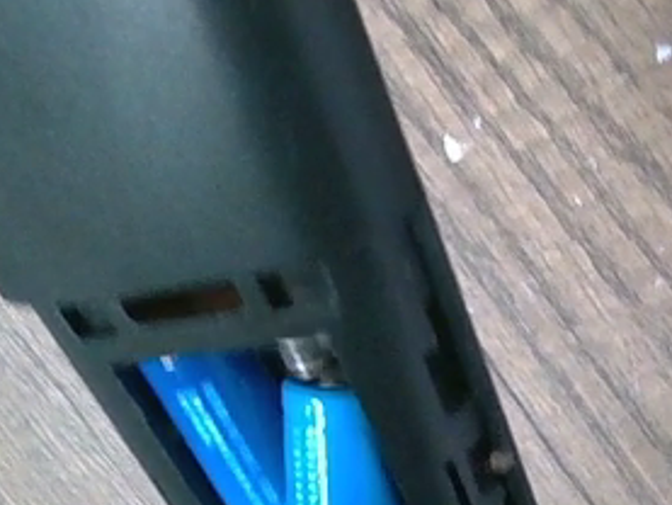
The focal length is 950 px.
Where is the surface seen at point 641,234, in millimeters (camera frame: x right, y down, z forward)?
(67, -4, 206)

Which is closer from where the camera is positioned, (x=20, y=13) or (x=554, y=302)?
(x=20, y=13)

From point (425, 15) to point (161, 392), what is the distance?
152 millimetres

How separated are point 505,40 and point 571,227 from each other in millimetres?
43

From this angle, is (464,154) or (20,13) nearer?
(20,13)

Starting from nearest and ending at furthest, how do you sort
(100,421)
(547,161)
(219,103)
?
1. (219,103)
2. (547,161)
3. (100,421)

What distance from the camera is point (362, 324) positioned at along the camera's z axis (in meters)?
0.066

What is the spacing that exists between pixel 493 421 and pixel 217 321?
24mm

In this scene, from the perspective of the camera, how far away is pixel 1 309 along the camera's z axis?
0.813ft

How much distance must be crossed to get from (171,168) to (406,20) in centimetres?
15.9

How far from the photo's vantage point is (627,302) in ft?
0.685

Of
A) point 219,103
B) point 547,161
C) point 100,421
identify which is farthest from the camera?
point 100,421

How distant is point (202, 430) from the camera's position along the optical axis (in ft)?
0.252

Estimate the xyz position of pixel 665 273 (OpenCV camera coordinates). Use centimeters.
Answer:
(7.3, 0.5, 20.6)

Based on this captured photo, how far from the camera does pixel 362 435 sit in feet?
0.267

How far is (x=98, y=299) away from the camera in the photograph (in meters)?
0.070

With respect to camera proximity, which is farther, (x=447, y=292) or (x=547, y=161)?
(x=547, y=161)

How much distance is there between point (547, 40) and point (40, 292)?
15.8 centimetres

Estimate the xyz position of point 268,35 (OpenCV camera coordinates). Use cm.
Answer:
(-0.4, -1.3, 5.8)

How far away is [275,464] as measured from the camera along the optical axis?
82 mm

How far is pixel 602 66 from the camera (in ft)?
0.667

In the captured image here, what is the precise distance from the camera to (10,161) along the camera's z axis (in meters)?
0.065
